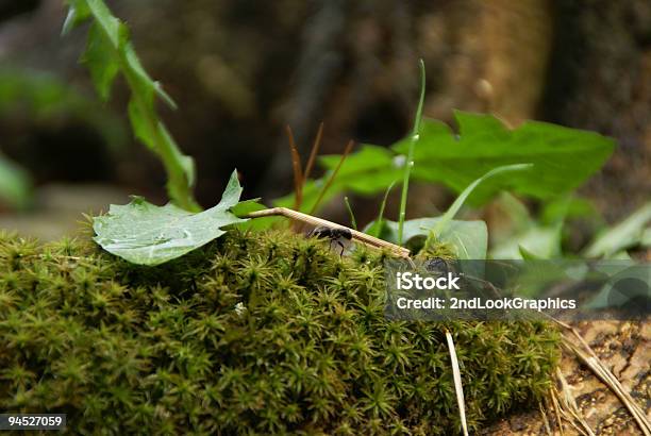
Query: How far are the ant near (332, 235) and the green leaf near (478, 160) from each other, in centimeters?
Result: 8.0 centimetres
Query: Need depth of the ant near (332, 235) from the camera. (in centimeters)
Result: 24.3 centimetres
Query: how long is the blade of grass near (411, 156) actually, not in the image
(in centimeters)
Result: 5.0 centimetres
Query: depth from camera for the blade of grass near (411, 156)
(in centimeters)
Result: 26.6 centimetres
